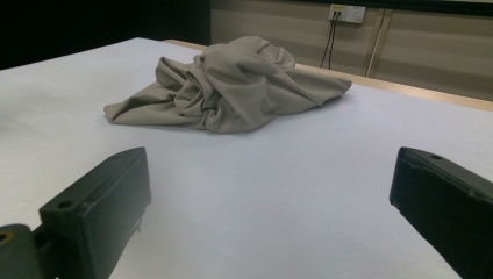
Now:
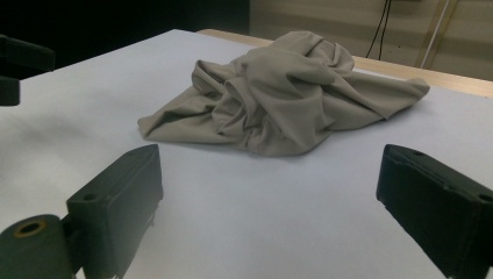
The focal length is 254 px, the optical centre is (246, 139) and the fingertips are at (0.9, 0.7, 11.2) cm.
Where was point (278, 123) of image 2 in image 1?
[230, 104]
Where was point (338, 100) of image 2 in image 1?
[281, 89]
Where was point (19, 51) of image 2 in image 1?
out of view
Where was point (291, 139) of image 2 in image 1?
[241, 117]
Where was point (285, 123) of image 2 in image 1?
[236, 104]
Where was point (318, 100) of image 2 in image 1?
[262, 86]
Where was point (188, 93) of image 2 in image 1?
[153, 86]
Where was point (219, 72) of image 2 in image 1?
[181, 68]
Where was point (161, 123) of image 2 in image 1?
[126, 109]
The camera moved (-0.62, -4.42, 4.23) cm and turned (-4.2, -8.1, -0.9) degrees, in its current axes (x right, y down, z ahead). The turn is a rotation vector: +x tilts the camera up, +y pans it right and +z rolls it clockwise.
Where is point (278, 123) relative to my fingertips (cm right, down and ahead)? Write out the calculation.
Match in image 1: (230, 104)
Lens distortion: small
Without the rotation = (230, 104) rotated by (4.2, 8.1, 0.9) degrees = (267, 85)
Disparity in y = 85 - 123 = -38 px
Pixels from centre = 85 - 139 = -54 px
Depth = (focal length * move down - pixels from centre * move ahead) / disparity = (254 * (-4.42) - (-54) * 4.23) / (-38) = (-1122.68 - (-228.42)) / (-38) = -894.26 / (-38) = 23.5 cm
Right of the camera = (x - centre x) * depth / focal length = (278 - 246) * 23.5 / 254 = 3.0 cm
Down from the camera = (y - centre y) * depth / focal length = (123 - 139) * 23.5 / 254 = -1.5 cm
From the fingertips = (right, down, depth) - fingertips = (3.0, -1.5, 23.5) - (0.9, 0.7, 11.2) = (2.1, -2.2, 12.3) cm
Between the fingers? no
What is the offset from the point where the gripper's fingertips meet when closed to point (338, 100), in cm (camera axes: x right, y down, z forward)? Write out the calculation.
Match in image 1: (281, 89)
Lens distortion: small
Without the rotation = (281, 89) rotated by (4.2, 8.1, 0.9) degrees = (321, 68)
Disparity in y = 68 - 100 = -32 px
Pixels from centre = 68 - 139 = -71 px
Depth = (focal length * move down - pixels from centre * move ahead) / disparity = (254 * (-4.42) - (-71) * 4.23) / (-32) = (-1122.68 - (-300.33)) / (-32) = -822.35 / (-32) = 25.7 cm
Right of the camera = (x - centre x) * depth / focal length = (338 - 246) * 25.7 / 254 = 9.3 cm
Down from the camera = (y - centre y) * depth / focal length = (100 - 139) * 25.7 / 254 = -3.9 cm
From the fingertips = (right, down, depth) - fingertips = (9.3, -3.9, 25.7) - (0.9, 0.7, 11.2) = (8.4, -4.6, 14.5) cm
Between the fingers? no
